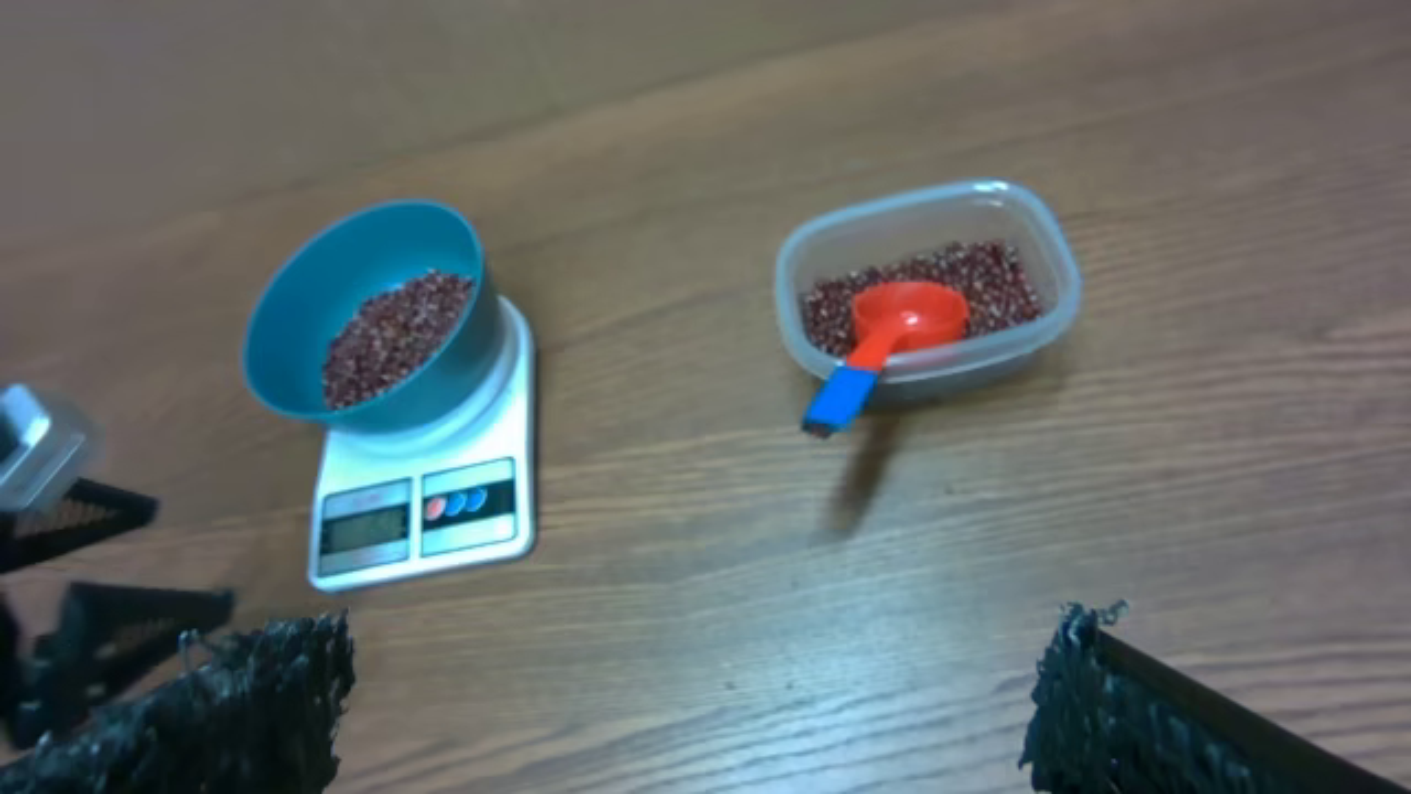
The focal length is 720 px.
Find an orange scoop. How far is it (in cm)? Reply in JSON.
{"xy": [909, 312], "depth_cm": 41.8}
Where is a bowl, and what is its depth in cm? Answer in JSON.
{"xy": [404, 239], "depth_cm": 50.4}
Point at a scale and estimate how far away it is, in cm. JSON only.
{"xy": [424, 495], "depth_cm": 46.4}
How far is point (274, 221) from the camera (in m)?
0.69
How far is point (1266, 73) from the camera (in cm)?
50.6
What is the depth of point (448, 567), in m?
0.45
